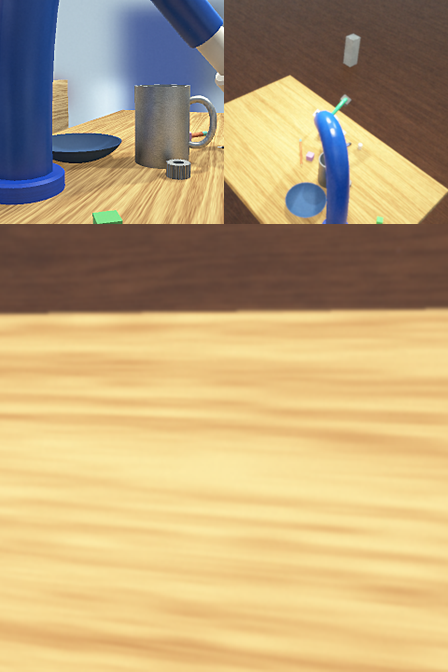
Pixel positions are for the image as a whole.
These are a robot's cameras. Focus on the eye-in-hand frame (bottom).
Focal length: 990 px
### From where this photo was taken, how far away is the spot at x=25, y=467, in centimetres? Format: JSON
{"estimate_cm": 24.7}

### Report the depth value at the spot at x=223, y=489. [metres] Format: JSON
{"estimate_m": 0.230}

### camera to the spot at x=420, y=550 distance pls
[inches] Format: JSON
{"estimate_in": 8.4}

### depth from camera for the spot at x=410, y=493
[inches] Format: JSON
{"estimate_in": 8.6}

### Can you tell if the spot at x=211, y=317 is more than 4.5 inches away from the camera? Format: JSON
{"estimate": true}

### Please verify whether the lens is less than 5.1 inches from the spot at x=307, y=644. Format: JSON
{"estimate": false}

